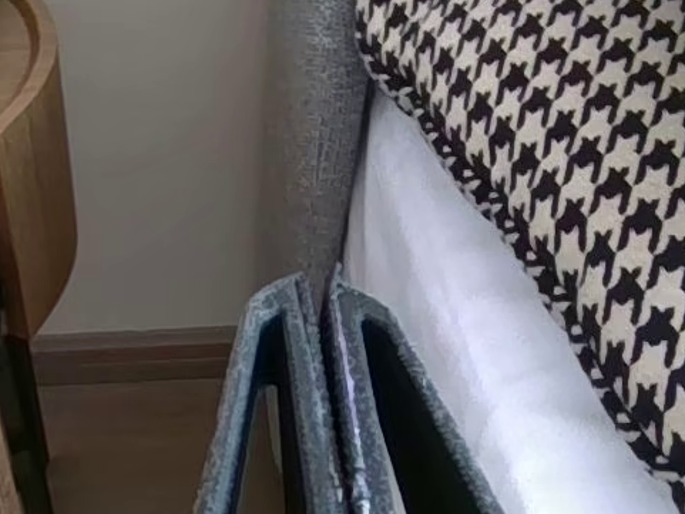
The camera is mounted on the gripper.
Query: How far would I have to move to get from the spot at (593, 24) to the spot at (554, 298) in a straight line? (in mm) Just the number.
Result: 114
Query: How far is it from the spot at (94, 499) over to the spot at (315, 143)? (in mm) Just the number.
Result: 576
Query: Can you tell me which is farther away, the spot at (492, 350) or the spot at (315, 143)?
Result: spot at (315, 143)
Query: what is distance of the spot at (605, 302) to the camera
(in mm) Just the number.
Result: 331
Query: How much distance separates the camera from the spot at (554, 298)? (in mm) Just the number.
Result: 365
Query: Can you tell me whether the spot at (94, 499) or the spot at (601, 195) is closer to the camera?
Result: spot at (601, 195)
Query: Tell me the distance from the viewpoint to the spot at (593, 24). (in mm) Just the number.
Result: 394
